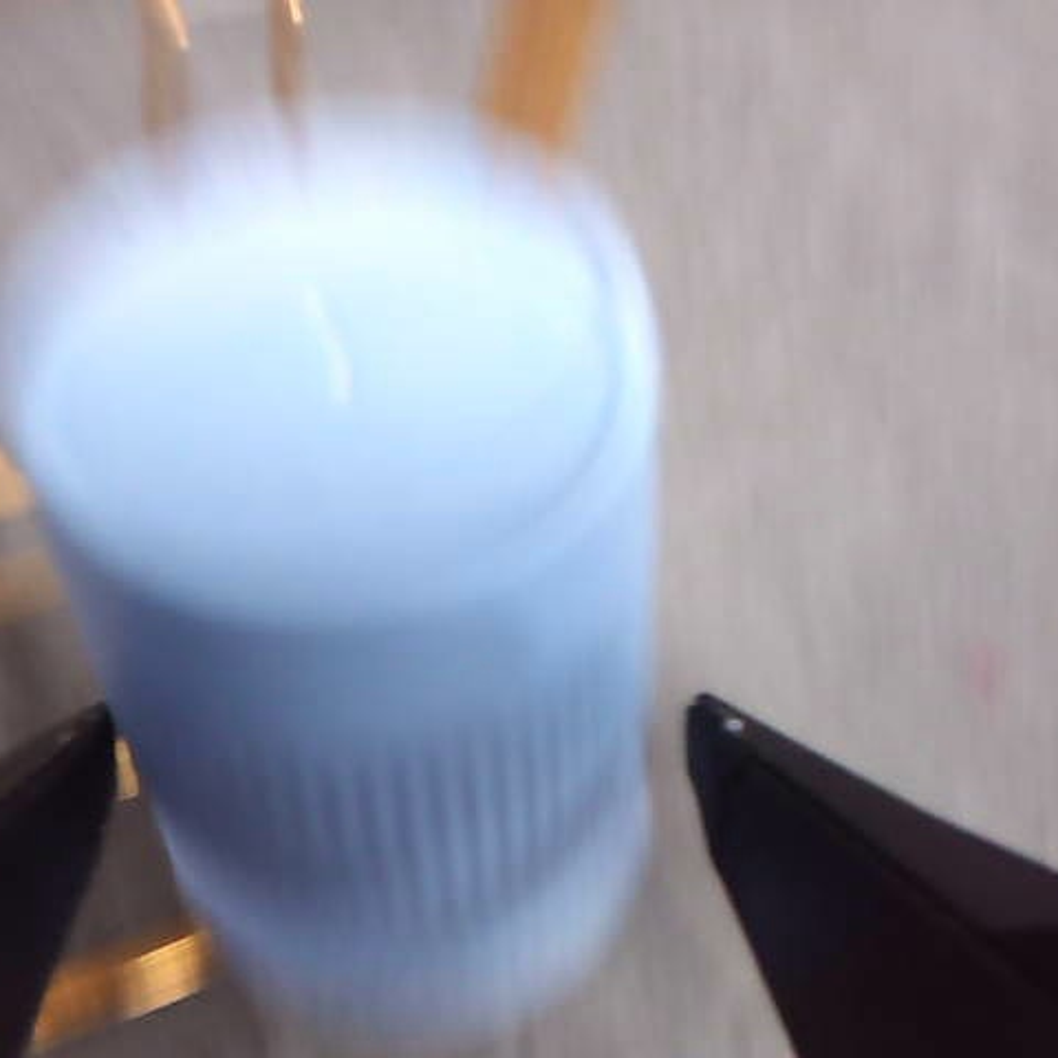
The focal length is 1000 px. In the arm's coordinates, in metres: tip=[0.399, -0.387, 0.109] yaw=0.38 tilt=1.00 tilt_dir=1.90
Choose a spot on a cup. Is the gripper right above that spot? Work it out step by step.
Cup: at (344, 549)
Going straight down, the gripper lands at: (403, 732)
Error right in the image ≈ -0.009 m
Error up in the image ≈ -0.006 m (measured in the arm's xy plane; from this camera angle, the point appears above the landing spot)
Image right, in the arm's axes = (cos(yaw), sin(yaw)) = (cos(0.38), sin(0.38)) = (0.929, 0.371)
Image up, in the arm's axes = (-sin(yaw), cos(yaw)) = (-0.371, 0.929)
Move = error right · image right + error up · image up = -0.009 · (0.929, 0.371) + (-0.006) · (-0.371, 0.929) = (-0.006, -0.009) m
Target = tip + move = (0.399, -0.387) + (-0.006, -0.009) = (0.393, -0.396) m
Distance to move = √((-0.006)² + (-0.009)²) = 0.011 m
Lined up (within 0.02 m)? 0.011 < 0.02, so yes
